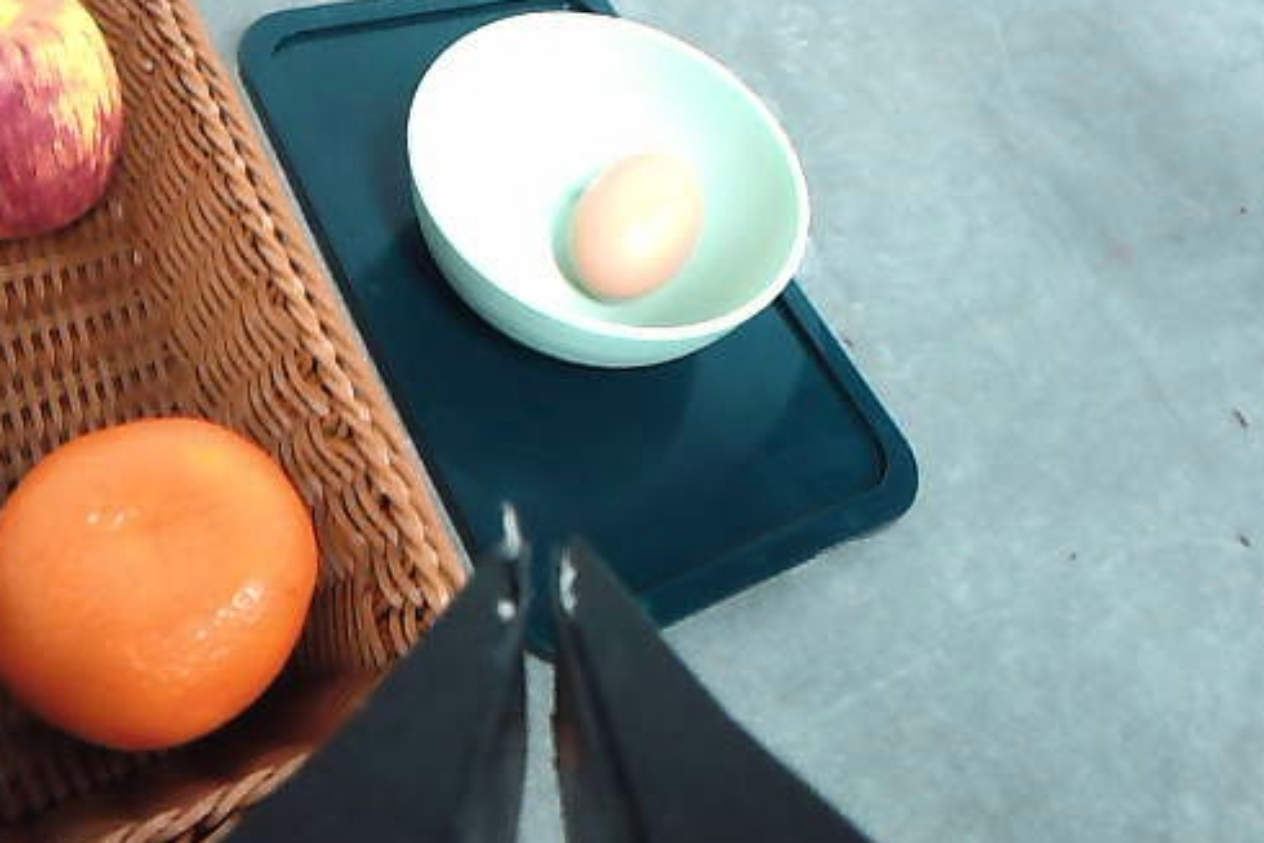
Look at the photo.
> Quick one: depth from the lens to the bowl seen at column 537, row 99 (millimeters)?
It's 434 millimeters away.
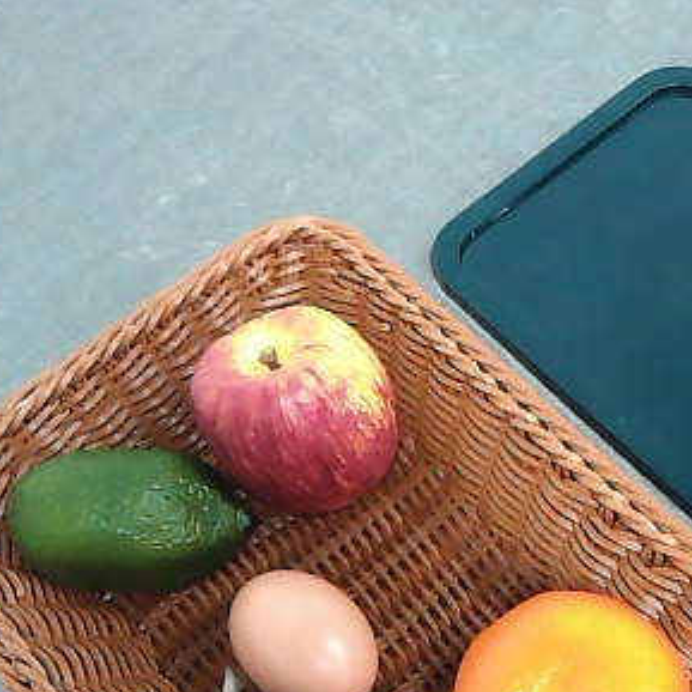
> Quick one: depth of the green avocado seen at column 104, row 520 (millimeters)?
It's 383 millimeters away.
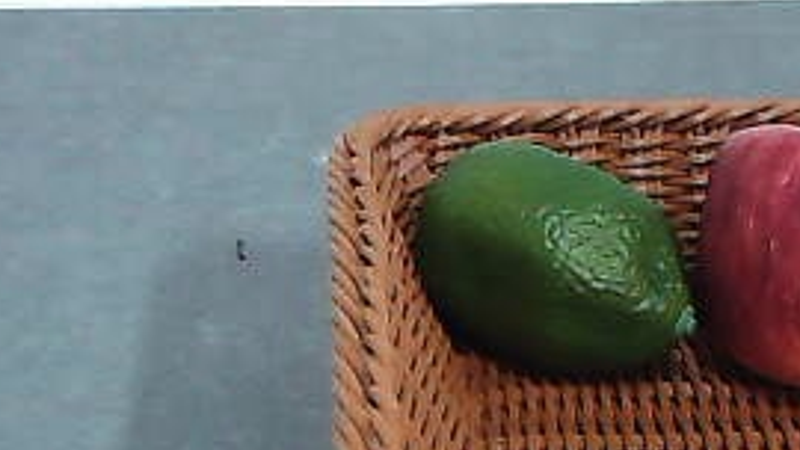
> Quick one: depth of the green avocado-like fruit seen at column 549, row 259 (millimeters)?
It's 349 millimeters away.
